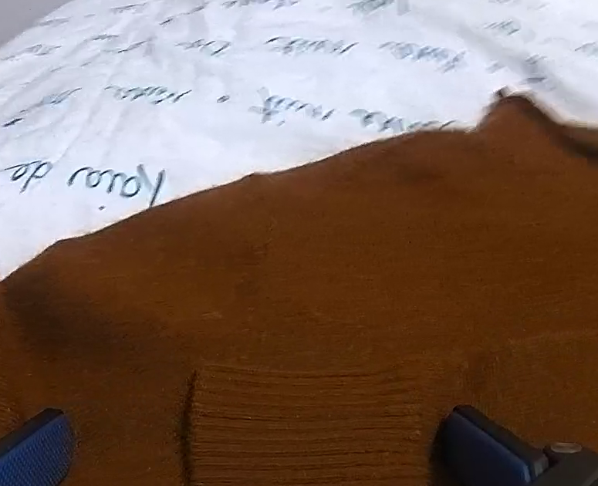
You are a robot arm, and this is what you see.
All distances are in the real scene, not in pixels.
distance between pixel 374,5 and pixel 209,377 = 27 cm
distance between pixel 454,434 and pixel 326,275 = 6 cm
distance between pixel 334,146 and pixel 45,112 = 13 cm
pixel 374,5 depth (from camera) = 33 cm
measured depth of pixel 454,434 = 13 cm
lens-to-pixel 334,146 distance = 23 cm
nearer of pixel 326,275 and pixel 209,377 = Pixel 209,377
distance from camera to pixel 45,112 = 25 cm
